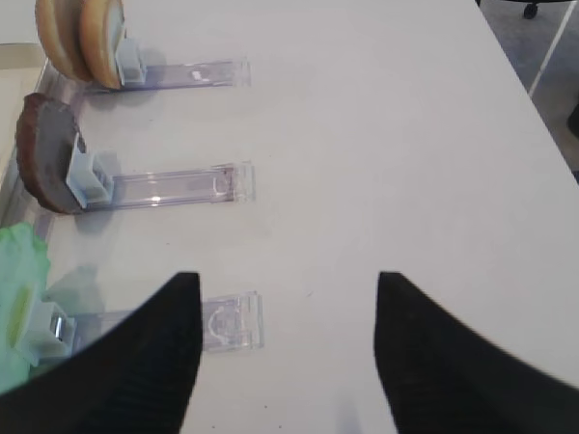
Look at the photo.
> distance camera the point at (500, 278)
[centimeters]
34.9 cm, roughly.
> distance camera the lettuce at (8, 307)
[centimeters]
27.9 cm, roughly.
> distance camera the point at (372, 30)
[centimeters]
53.0 cm, roughly.
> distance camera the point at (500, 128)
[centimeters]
43.7 cm, roughly.
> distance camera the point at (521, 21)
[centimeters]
197.5 cm, roughly.
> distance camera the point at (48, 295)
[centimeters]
34.5 cm, roughly.
